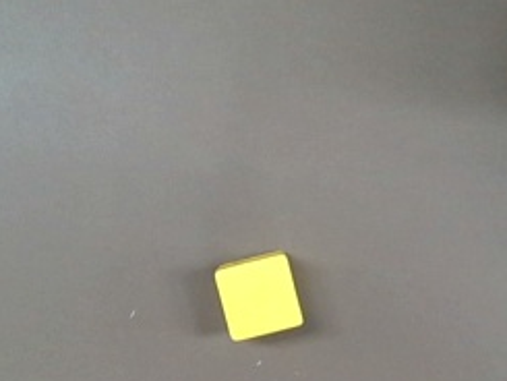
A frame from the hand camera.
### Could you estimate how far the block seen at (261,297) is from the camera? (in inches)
That's 21.1 inches.

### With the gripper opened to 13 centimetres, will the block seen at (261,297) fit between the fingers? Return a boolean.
True

